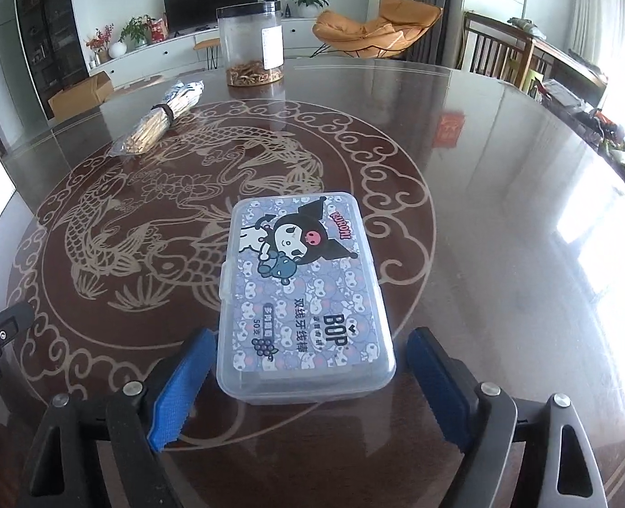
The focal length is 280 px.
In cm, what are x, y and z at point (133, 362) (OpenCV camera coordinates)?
(-9.4, 5.7, 11.9)

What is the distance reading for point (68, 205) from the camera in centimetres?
20.0

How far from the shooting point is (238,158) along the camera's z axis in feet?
0.736

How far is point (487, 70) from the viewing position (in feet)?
5.876

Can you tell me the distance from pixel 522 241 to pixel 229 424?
223mm

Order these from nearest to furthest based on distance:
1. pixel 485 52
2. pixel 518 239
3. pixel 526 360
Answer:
1. pixel 526 360
2. pixel 518 239
3. pixel 485 52

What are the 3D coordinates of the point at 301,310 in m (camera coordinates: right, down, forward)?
(-0.004, 0.021, 0.103)

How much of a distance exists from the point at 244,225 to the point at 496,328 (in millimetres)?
147

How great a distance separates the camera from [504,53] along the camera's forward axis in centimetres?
152.4

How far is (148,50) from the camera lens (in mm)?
2049

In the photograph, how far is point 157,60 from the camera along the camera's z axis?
2166mm

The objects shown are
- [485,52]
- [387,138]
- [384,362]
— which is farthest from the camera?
[485,52]

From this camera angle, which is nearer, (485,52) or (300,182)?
(300,182)

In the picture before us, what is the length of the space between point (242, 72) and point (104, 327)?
36.2 centimetres

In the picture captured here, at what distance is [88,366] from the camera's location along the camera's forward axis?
0.113 meters

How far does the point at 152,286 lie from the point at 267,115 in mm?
217

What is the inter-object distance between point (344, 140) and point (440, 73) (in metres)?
0.387

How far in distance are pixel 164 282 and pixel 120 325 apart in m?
0.038

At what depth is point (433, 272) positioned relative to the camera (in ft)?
0.507

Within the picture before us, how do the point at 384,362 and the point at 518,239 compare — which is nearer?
the point at 384,362

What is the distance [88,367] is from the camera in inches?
4.45

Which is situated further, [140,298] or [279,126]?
[279,126]

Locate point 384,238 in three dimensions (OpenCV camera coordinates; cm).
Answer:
(4.4, -0.9, 17.0)
